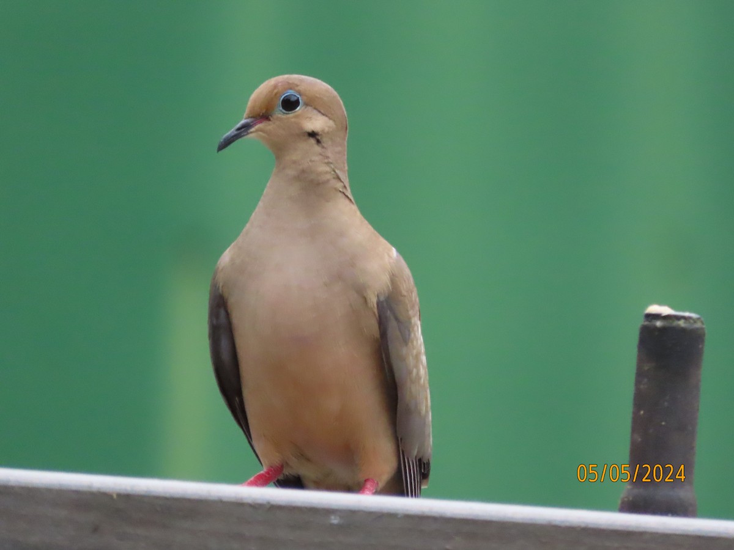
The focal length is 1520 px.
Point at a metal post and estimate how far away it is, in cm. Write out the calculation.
Pixel: (665, 414)
Endpoints: (657, 514), (672, 310)
Apparent size = sqrt((672 - 657)^2 + (514 - 310)^2) = 205 px
True size: about 7.9 cm
Depth = focal length * true size / apparent size = 1520 * 7.9 / 205 = 58.6 cm
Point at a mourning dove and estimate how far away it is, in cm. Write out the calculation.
Pixel: (317, 315)
Endpoints: (279, 77), (349, 488)
Apparent size = sqrt((349 - 279)^2 + (488 - 77)^2) = 417 px
True size: about 19.3 cm
Depth = focal length * true size / apparent size = 1520 * 19.3 / 417 = 70.4 cm
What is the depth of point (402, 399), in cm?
72.7
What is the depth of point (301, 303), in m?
0.68
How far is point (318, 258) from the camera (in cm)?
68.5
